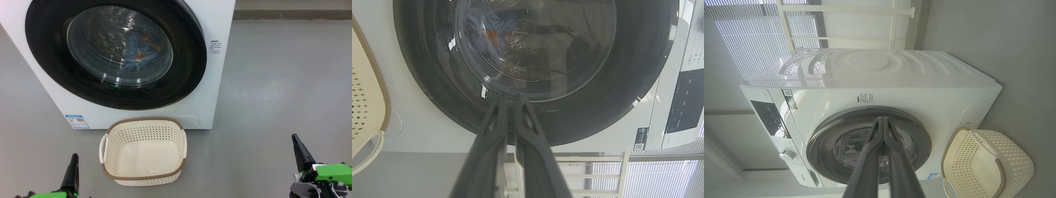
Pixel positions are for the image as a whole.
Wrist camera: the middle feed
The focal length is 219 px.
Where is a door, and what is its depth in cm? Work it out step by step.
Location: (633, 16)
Endpoints: (395, 25), (670, 25)
Size in pixels = 670 − 395 = 275 px
Actual size ≈ 46.9 cm
Depth = focal length × actual size ÷ size in pixels = 219 × 46.9 ÷ 275 = 37.3 cm
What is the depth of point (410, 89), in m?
0.487
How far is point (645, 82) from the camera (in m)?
0.393
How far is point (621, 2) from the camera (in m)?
0.368
